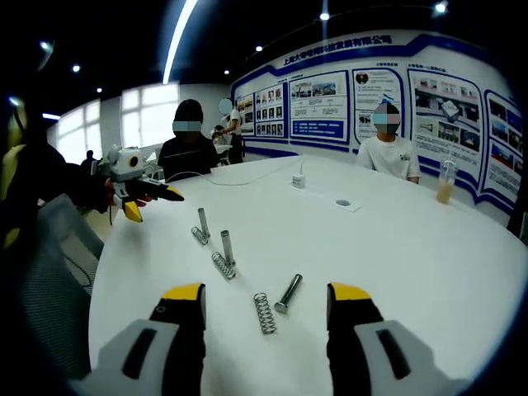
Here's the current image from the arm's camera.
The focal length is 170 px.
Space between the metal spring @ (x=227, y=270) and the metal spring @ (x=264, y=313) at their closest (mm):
42 mm
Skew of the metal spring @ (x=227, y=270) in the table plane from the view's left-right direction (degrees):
46 deg
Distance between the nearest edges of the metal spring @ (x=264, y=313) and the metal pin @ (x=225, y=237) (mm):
65 mm
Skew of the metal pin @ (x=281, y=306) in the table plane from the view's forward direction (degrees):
28 deg
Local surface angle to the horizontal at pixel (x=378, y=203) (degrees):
0 deg
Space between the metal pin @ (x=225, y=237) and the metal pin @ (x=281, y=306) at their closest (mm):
91 mm
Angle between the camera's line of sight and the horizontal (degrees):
22 deg
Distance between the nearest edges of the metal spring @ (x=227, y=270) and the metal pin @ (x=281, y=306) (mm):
75 mm
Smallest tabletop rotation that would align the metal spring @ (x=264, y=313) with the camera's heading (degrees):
12 deg
